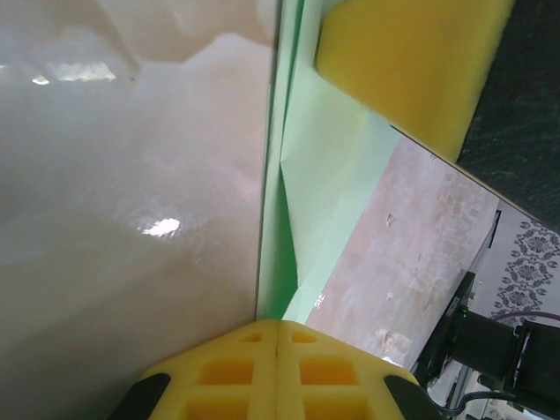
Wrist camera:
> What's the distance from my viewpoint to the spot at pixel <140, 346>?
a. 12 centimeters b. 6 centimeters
b. 6 centimeters
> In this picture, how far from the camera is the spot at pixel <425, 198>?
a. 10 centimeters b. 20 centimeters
b. 20 centimeters
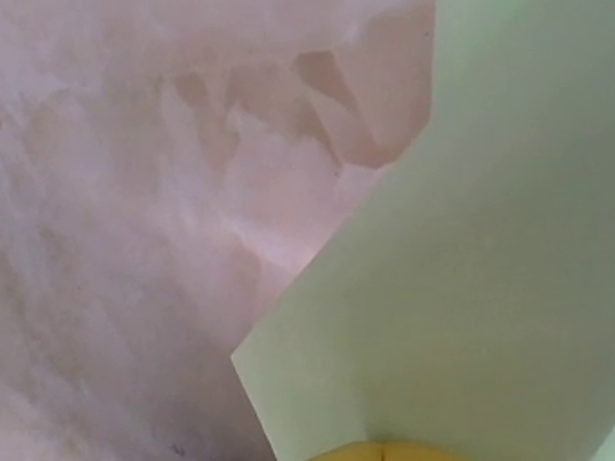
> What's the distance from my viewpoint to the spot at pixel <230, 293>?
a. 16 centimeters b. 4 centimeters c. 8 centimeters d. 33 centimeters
a. 16 centimeters
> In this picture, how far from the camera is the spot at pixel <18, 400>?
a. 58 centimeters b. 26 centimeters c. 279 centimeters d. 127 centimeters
b. 26 centimeters
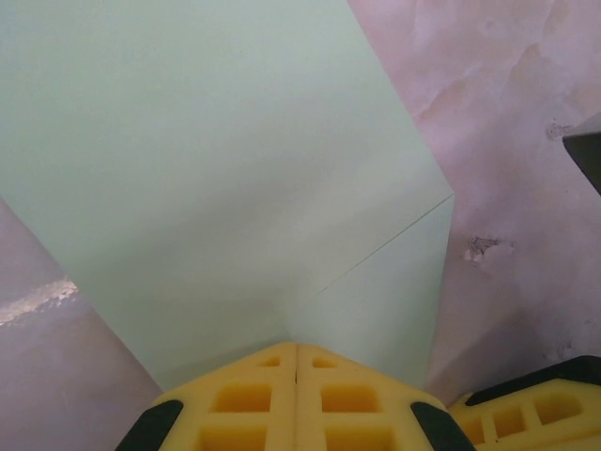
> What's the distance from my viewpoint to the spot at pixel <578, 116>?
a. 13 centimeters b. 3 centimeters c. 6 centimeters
a. 13 centimeters
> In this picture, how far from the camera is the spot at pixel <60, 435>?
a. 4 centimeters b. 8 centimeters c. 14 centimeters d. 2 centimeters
b. 8 centimeters
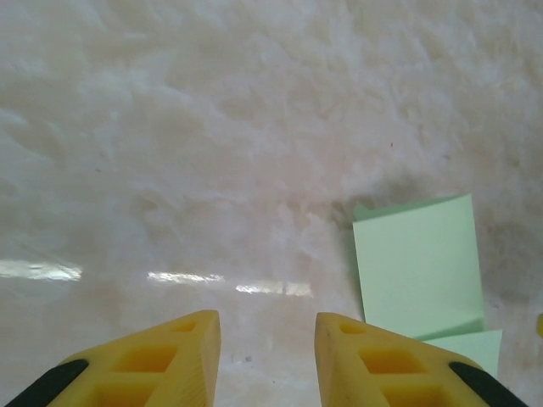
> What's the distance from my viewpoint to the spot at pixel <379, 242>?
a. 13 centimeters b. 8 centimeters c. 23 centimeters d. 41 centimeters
c. 23 centimeters
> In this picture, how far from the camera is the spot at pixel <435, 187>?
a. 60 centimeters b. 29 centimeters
b. 29 centimeters
